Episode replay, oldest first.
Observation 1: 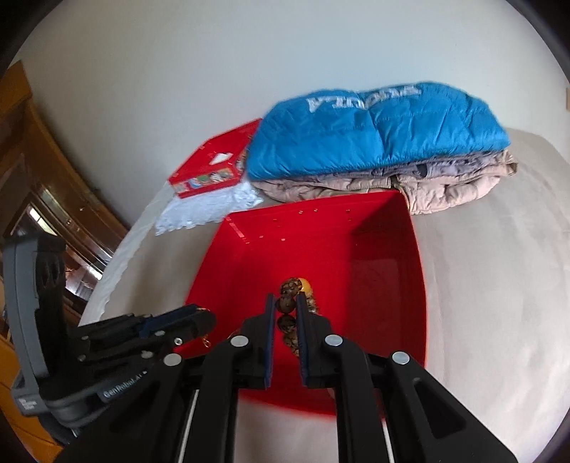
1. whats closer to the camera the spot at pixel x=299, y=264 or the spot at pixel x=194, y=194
the spot at pixel x=299, y=264
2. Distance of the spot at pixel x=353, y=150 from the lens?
approximately 295 mm
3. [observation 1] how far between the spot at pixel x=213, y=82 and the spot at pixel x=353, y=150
approximately 510 mm
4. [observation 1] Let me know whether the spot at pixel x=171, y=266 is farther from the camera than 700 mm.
no
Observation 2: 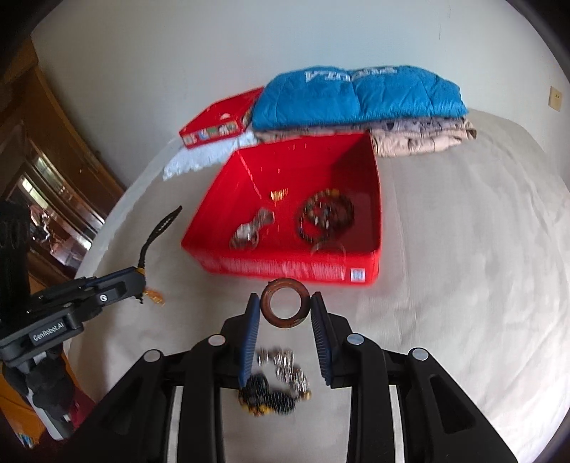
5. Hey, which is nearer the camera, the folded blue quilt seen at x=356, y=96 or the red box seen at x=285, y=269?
the red box
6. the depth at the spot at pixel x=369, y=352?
approximately 70 mm
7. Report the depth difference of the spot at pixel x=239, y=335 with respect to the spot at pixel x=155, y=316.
approximately -218 mm
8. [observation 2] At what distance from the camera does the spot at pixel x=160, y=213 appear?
approximately 473 mm
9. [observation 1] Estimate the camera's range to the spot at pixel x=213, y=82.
approximately 501 mm
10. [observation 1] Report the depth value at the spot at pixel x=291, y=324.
approximately 117 mm
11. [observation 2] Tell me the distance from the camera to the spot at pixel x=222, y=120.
approximately 506 mm
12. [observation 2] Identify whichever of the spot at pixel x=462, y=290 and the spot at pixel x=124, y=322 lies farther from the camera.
the spot at pixel x=124, y=322
